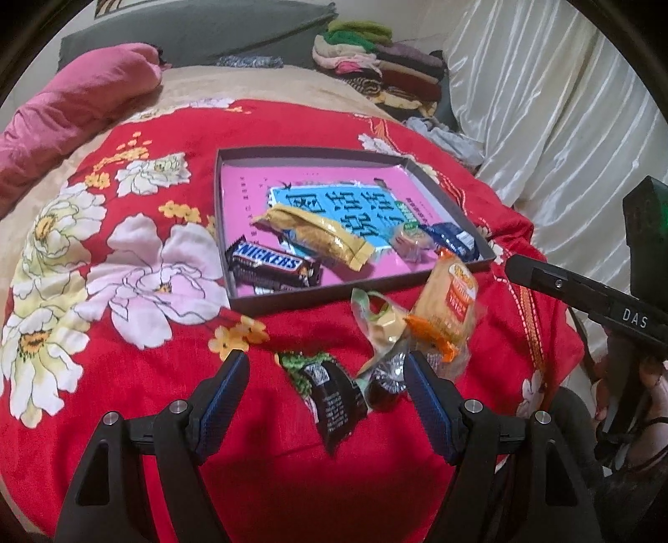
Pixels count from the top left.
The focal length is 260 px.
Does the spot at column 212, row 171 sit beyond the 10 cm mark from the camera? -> yes
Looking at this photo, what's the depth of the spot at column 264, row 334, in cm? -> approximately 16.5 cm
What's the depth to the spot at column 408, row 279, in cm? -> approximately 21.3 cm
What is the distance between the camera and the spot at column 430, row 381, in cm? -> approximately 9.0 cm
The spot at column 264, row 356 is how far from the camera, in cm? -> approximately 17.1 cm
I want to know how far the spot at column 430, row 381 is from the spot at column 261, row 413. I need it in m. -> approximately 0.107 m
